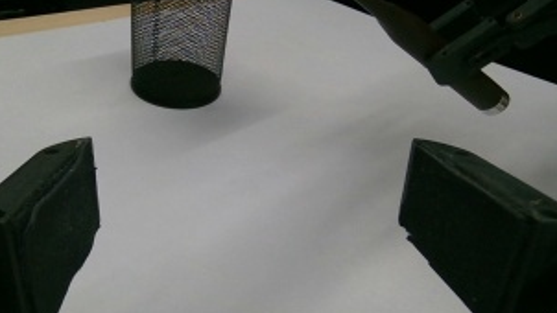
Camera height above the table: 18.3 centimeters
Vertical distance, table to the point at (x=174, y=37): 6.3 centimeters
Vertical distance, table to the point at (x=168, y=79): 2.6 centimeters
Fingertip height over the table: 11.4 centimeters
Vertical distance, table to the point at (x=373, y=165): 0.0 centimeters
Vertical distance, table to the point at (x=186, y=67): 3.9 centimeters
